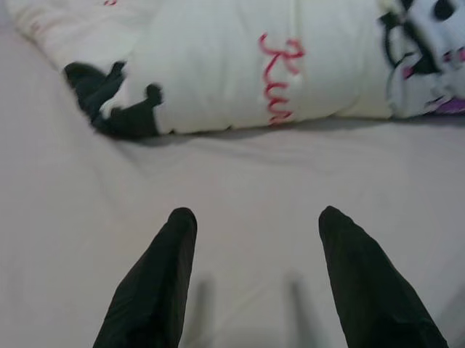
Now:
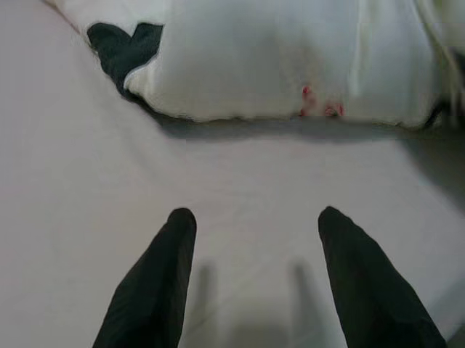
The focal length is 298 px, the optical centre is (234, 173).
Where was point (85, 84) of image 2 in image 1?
[61, 121]
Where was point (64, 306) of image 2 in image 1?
out of view
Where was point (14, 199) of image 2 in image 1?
out of view
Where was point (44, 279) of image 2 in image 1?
out of view
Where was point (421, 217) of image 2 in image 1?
hidden
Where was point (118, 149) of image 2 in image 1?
[91, 189]
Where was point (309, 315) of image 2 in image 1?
out of view
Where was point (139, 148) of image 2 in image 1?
[112, 188]
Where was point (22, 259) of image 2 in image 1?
out of view
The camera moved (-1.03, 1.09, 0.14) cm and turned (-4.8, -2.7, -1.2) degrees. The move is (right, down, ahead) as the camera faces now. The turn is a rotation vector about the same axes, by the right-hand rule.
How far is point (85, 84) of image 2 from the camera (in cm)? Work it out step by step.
Same point in image 1: (61, 121)
Lens distortion: small
Corrected for the turn = (61, 121) rotated by (4.8, 2.7, 1.2) degrees = (78, 93)
Disparity in y = 93 - 84 = 9 px, too small to triangulate
Estimated depth ≈ 35.6 cm
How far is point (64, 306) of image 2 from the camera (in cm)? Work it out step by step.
Same point in image 1: out of view, so can't triangulate
Estimated depth ≈ 19.2 cm
